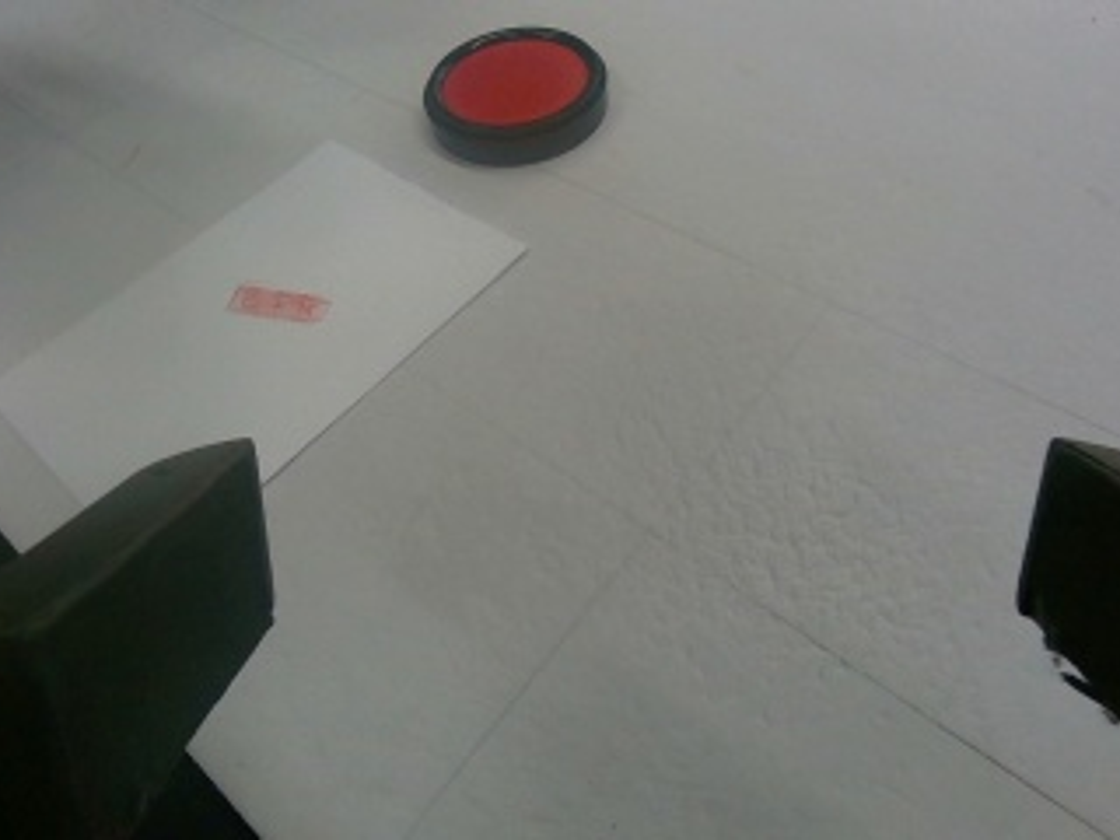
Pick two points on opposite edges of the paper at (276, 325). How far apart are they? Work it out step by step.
True span ≈ 14.7 cm
Endpoints: (65, 477), (446, 204)
Span in the image = √((446 − 65)² + (477 − 204)²) = 469 px
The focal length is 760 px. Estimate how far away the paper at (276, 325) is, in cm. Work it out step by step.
Distance from the camera = focal length × true span / span in the image = 760 × 14.7 / 469 = 23.8 cm
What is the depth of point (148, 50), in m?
0.347
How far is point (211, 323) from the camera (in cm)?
24.8
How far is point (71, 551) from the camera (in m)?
0.064
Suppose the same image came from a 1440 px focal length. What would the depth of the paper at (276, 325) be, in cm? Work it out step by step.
Distance from the camera = focal length × true span / span in the image = 1440 × 14.7 / 469 = 45.1 cm
